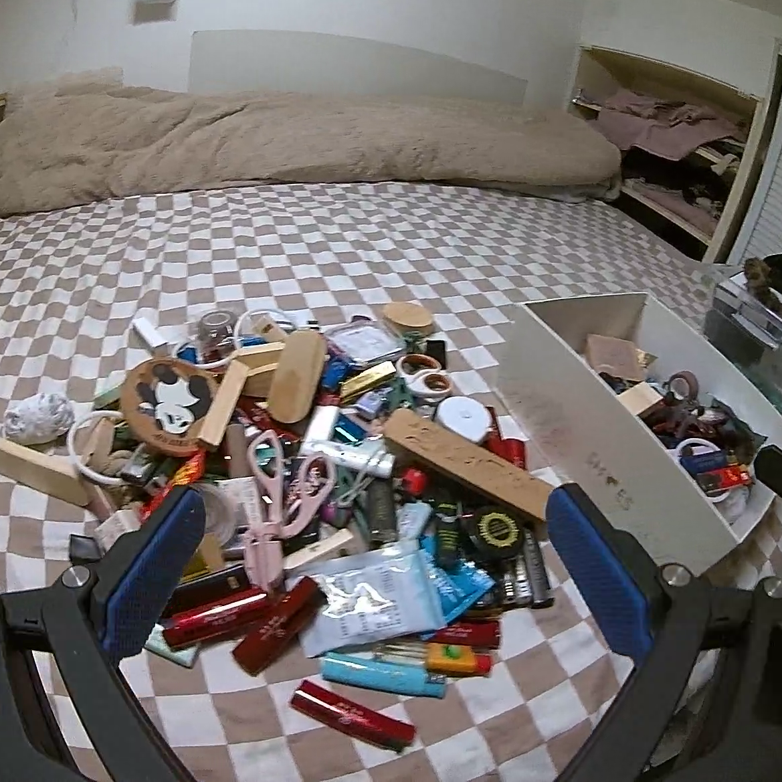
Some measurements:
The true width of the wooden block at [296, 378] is 0.040 m.
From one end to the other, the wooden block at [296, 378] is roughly 0.085 m.
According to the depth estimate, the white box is 0.346 m from the camera.
